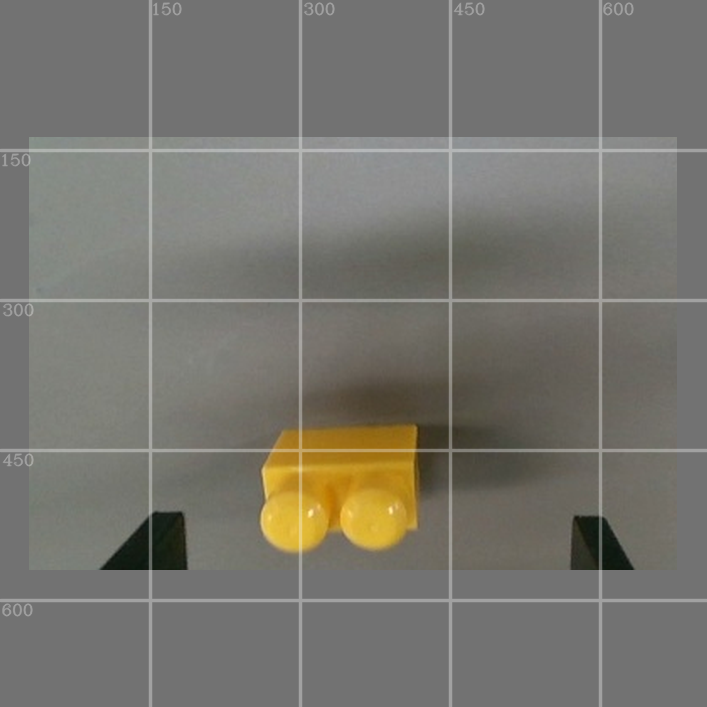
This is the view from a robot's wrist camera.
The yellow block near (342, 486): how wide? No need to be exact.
About 0.06 meters across.
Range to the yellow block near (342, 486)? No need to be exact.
Close to 0.26 meters.
